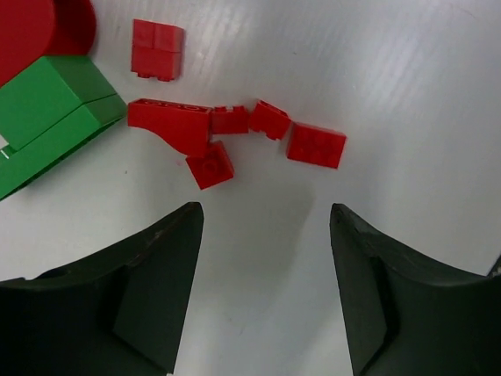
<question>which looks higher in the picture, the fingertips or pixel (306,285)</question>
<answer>The fingertips</answer>
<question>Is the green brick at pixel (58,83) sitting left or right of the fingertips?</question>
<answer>Left</answer>
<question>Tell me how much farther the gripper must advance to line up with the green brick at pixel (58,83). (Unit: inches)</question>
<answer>0.5 in</answer>
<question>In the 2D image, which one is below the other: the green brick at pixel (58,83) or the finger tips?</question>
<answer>The finger tips</answer>
